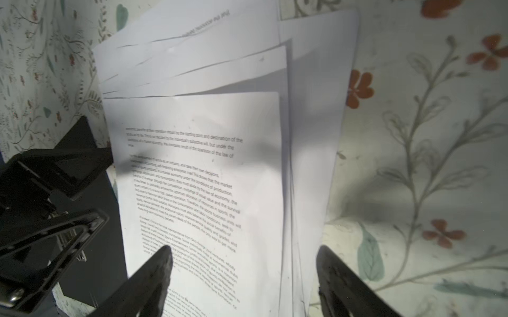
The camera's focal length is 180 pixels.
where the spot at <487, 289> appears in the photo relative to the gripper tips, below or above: below
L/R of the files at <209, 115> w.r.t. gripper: left
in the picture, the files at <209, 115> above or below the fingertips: above
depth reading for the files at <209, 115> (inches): 5.5
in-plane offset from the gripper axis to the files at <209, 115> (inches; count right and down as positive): (-1.0, -2.0)
